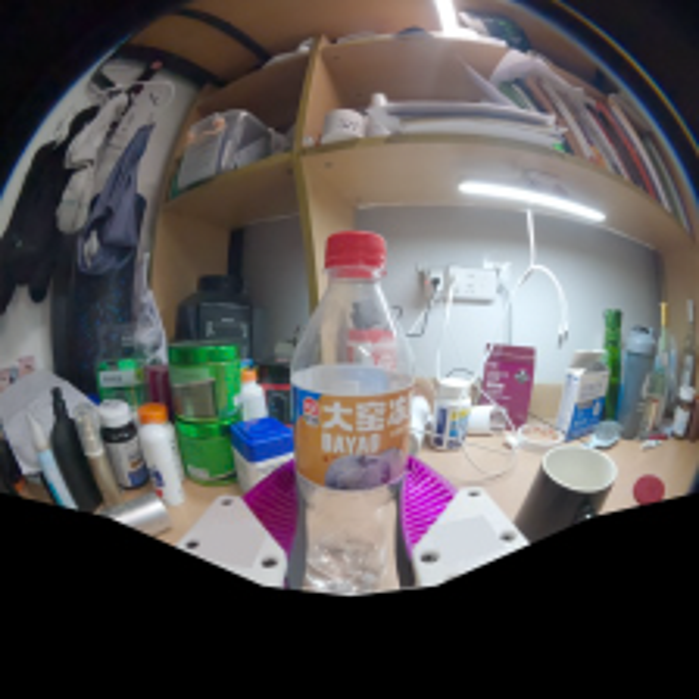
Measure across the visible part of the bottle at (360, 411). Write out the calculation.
Physical size ≈ 4.3 cm
Endpoints: (294, 411), (410, 411)
Size in pixels = 410 - 294 = 116 px
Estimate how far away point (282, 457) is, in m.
0.274
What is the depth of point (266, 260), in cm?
79.1
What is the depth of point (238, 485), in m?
0.294
